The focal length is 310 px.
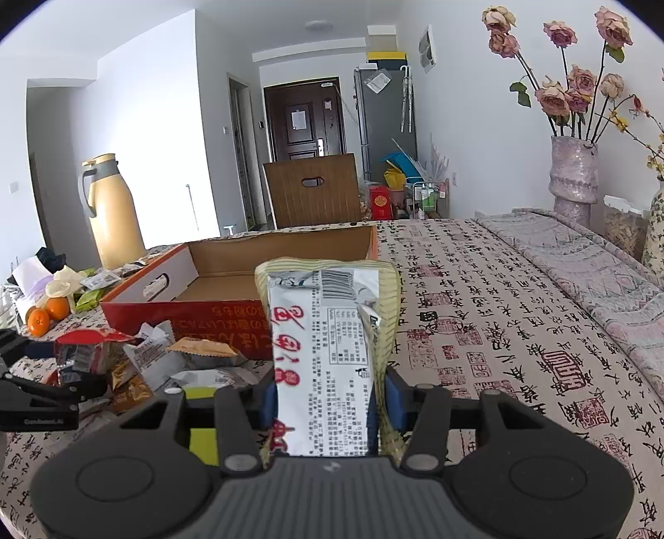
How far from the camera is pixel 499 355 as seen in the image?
26.4 centimetres

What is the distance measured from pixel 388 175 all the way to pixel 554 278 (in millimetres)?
2402

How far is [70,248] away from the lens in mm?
2875

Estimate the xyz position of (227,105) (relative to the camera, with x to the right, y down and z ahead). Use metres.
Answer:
(-1.198, -2.205, 2.845)

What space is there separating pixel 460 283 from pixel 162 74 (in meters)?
3.243

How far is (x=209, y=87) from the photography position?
2.342m

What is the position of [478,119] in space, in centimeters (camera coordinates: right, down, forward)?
(72.2, -90.0, 122.4)

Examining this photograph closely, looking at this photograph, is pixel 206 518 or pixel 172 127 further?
pixel 172 127

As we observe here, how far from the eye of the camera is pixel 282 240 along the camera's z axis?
1.534 feet

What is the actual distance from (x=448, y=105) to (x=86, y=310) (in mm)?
2100

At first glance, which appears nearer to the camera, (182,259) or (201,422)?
(201,422)

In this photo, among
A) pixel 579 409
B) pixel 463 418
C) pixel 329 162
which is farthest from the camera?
pixel 329 162

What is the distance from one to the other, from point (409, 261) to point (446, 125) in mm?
1778

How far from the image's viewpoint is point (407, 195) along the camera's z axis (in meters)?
2.212

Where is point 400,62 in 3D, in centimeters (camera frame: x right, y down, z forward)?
(67.7, -238.7, 238.0)

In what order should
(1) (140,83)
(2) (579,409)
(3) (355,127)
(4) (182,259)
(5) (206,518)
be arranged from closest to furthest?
1. (5) (206,518)
2. (2) (579,409)
3. (4) (182,259)
4. (1) (140,83)
5. (3) (355,127)

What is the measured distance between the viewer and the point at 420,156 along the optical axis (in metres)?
2.655

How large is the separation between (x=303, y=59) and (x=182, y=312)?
4.979 m

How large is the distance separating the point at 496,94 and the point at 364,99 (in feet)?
6.509

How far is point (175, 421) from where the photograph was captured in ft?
0.222

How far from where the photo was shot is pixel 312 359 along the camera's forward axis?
10.9cm

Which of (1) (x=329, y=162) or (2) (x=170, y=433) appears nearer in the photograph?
(2) (x=170, y=433)

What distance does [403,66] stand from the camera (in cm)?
236.5
